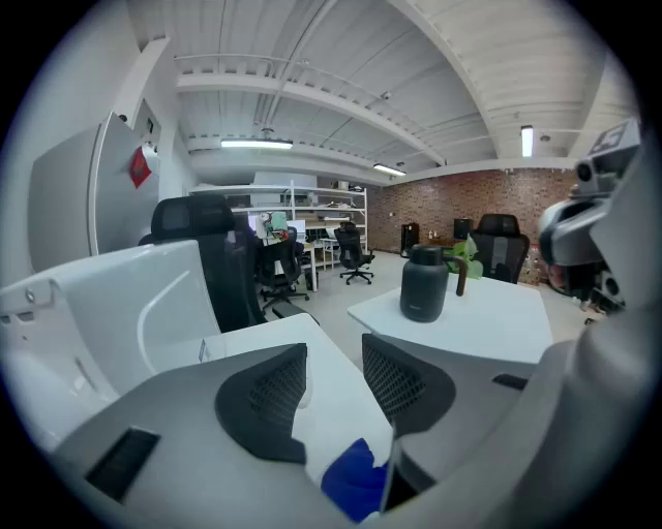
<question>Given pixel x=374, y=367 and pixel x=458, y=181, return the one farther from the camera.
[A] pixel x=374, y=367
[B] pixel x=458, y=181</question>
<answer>B</answer>
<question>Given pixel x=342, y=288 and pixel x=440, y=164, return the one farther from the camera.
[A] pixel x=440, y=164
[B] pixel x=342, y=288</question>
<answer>A</answer>
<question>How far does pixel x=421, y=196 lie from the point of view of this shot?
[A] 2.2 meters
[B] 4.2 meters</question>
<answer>B</answer>
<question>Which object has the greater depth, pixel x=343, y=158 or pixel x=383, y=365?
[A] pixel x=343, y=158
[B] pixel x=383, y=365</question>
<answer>A</answer>
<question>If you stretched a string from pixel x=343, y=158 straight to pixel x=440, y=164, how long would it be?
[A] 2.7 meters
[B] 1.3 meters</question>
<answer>A</answer>
